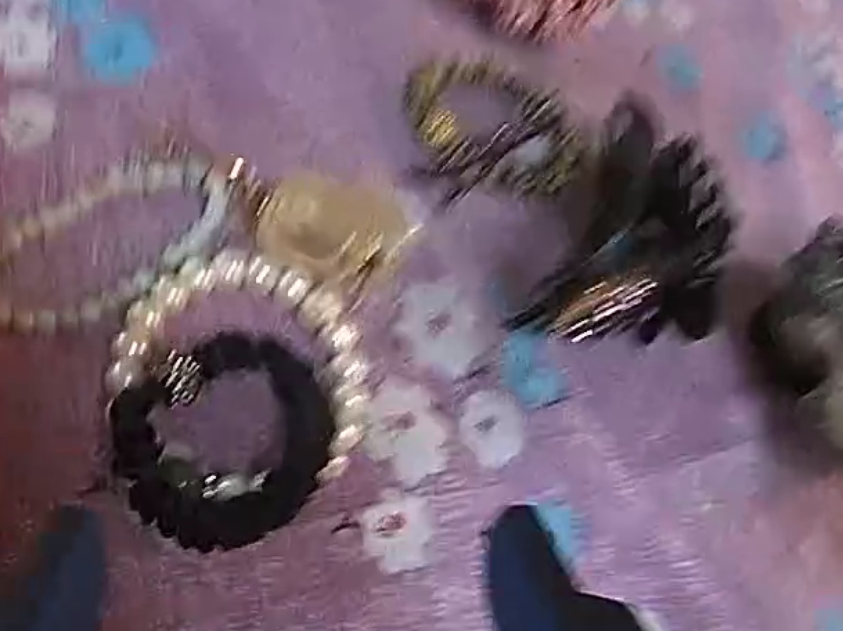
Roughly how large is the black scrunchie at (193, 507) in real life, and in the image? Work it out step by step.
Real size ~ 4.7 cm
Edge pixels: (174, 359), (276, 527)
Size in pixels = sqrt((276 - 174)**2 + (527 - 359)**2) = 197 px
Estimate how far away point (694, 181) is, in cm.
24.2
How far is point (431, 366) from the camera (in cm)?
23.1
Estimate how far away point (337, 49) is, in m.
0.284
